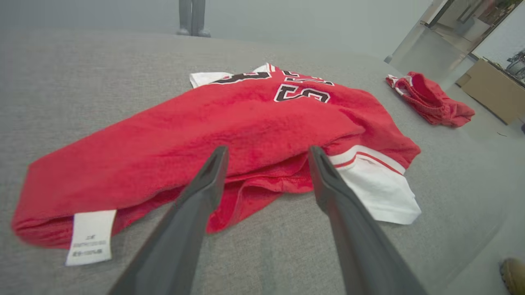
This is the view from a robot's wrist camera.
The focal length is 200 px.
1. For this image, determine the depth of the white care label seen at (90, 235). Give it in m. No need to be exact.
about 0.12 meters
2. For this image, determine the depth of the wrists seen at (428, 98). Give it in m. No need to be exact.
about 0.39 meters
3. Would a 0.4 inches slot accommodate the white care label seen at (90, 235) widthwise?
no
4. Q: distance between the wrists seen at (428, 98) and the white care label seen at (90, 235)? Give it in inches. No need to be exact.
about 21 inches
